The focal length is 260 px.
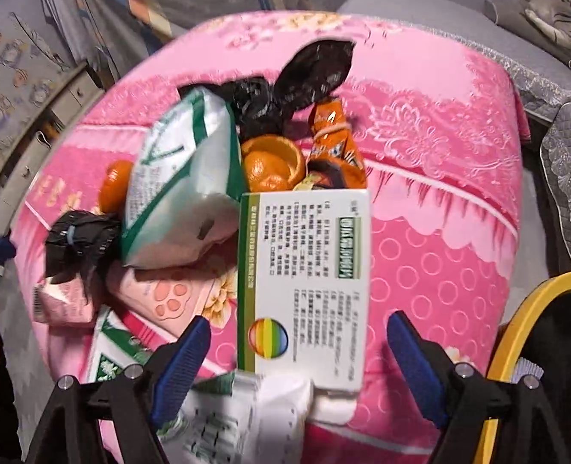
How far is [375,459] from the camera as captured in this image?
0.336 feet

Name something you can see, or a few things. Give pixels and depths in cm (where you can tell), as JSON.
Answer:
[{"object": "flat white-and-green box", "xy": [305, 282], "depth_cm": 11.9}, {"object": "yellow-rimmed bin", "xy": [555, 381]}]

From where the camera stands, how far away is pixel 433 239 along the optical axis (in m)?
0.16

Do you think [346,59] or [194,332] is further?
[346,59]

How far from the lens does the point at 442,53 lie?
0.893ft

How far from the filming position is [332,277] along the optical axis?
116 mm

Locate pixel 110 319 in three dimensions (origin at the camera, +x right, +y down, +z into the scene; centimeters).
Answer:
(-12.9, 6.1, 15.4)

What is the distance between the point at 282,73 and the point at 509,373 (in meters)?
0.32

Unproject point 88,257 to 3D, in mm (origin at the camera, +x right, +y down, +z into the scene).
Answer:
(-147, 16, 155)

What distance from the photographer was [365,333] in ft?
0.35

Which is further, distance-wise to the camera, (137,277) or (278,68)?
(278,68)

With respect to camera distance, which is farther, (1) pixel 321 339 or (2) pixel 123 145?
(2) pixel 123 145

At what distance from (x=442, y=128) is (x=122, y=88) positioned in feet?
1.84

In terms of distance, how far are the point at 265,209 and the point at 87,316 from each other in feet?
0.55

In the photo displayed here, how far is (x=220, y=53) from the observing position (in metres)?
0.36

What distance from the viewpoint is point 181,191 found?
135 mm

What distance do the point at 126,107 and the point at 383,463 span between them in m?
0.54

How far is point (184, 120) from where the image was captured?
20.6 cm
